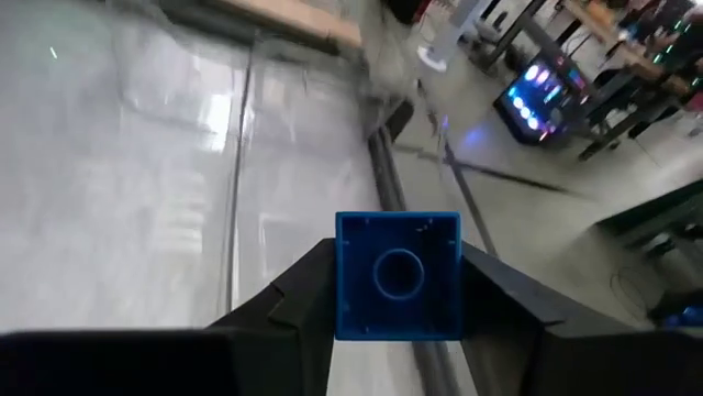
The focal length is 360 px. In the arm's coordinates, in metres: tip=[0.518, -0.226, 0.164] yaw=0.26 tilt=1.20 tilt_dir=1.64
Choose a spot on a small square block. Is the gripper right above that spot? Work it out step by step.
Small square block: pixel (398, 274)
Going straight down, the gripper lands at: (384, 259)
Error right in the picture: about -0.004 m
Error up in the picture: about -0.014 m
Picture right, in the arm's axes = (cos(yaw), sin(yaw)) = (cos(0.26), sin(0.26)) = (0.966, 0.257)
Picture up, in the arm's axes = (-sin(yaw), cos(yaw)) = (-0.257, 0.966)
Move = error right * picture right + error up * picture up = -0.004 * (0.966, 0.257) + (-0.014) * (-0.257, 0.966) = (0.000, -0.015) m
New position = tip + move = (0.518, -0.226) + (0.000, -0.015) = (0.518, -0.241) m
Length of the move = sqrt(0.000^2 + (-0.015)^2) = 0.015 m
Lined up (within 0.02 m)? 0.015 < 0.02, so yes
